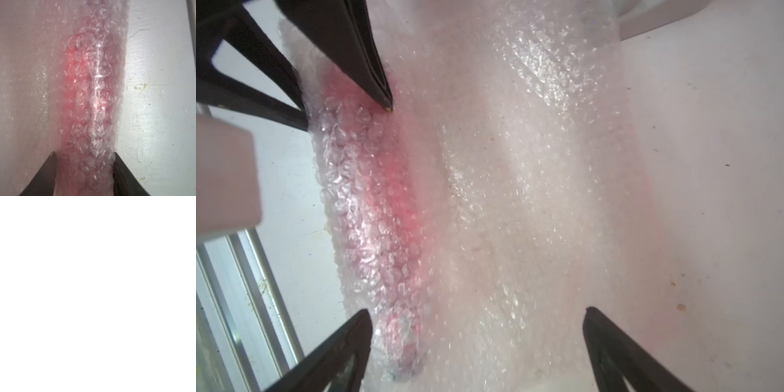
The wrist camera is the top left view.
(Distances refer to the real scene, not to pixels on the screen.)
Calculate the distance from pixel x=22, y=187 to pixel x=127, y=140.
0.146 m

distance camera pixel x=11, y=88
0.128 m

Depth of pixel x=133, y=137 from the viewer?
0.137 m

What is the depth value of pixel x=22, y=187?
0.130 m

distance pixel x=158, y=165 and pixel x=131, y=140
0.039 m

Straight-line distance, pixel x=159, y=155 to pixel x=11, y=88?
0.196 m

the depth at pixel x=158, y=165?
0.138 m

Depth reading at pixel x=127, y=140?
0.137 m

